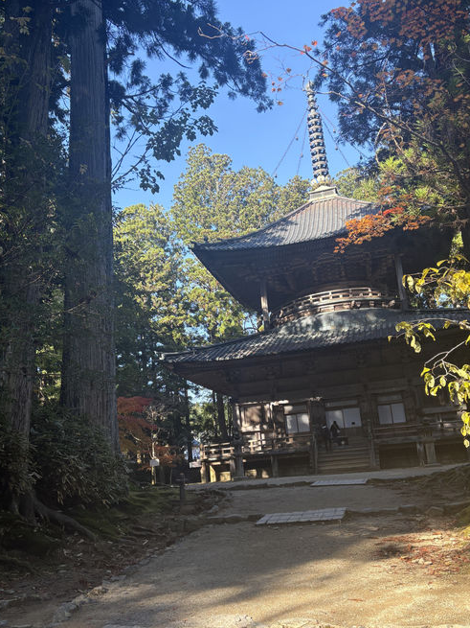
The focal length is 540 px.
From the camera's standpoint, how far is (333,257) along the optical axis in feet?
67.4

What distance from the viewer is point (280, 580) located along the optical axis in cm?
577

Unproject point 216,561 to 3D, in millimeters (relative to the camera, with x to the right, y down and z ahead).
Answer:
(-238, 3232, 6960)

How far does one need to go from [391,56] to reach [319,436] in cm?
1304

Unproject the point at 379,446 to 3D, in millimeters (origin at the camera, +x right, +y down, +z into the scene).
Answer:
(4813, 4410, 17992)

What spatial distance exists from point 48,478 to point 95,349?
281 cm

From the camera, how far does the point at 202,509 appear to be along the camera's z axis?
1119 cm

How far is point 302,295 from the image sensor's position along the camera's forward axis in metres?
21.9

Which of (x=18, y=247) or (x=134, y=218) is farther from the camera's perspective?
(x=134, y=218)

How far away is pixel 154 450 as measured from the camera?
78.6 feet

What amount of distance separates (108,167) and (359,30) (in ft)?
19.5

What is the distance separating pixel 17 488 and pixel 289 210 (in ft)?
97.4

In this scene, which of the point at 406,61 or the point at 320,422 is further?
the point at 320,422

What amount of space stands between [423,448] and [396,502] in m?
8.01

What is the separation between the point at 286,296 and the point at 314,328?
11.6ft

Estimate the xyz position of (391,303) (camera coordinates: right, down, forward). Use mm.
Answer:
(5907, -379, 20596)

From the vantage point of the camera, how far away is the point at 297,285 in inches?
884

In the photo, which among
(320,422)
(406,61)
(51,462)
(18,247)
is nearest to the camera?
(18,247)

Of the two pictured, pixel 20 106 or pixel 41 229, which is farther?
pixel 20 106

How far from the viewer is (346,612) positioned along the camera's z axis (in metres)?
4.47

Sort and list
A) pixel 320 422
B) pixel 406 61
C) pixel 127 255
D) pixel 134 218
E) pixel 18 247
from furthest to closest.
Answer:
pixel 134 218, pixel 127 255, pixel 320 422, pixel 406 61, pixel 18 247

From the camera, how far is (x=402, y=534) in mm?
7488

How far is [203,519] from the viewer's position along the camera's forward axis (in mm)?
9927
